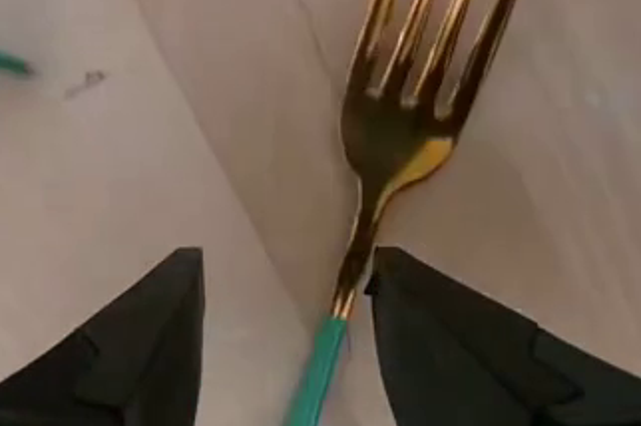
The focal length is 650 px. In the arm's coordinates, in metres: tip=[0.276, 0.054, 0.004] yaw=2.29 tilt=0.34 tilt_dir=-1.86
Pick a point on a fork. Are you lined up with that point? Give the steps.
Fork: pixel (401, 136)
Spot straight below the gripper: (302, 270)
Gap right in the picture ≈ 0.017 m
Gap up in the picture ≈ 0.024 m
Picture right, in the arm's axes = (cos(yaw), sin(yaw)) = (cos(2.29), sin(2.29)) = (-0.659, 0.752)
Picture up, in the arm's axes = (-sin(yaw), cos(yaw)) = (-0.752, -0.659)
Move = gap right × picture right + gap up × picture up = 0.017 × (-0.659, 0.752) + 0.024 × (-0.752, -0.659) = (-0.029, -0.003) m
Target = tip + move = (0.276, 0.054) + (-0.029, -0.003) = (0.247, 0.051) m
Length of the move = √((-0.029)² + (-0.003)²) = 0.029 m
Lined up (within 0.02 m)? 0.029 ≥ 0.02, so no
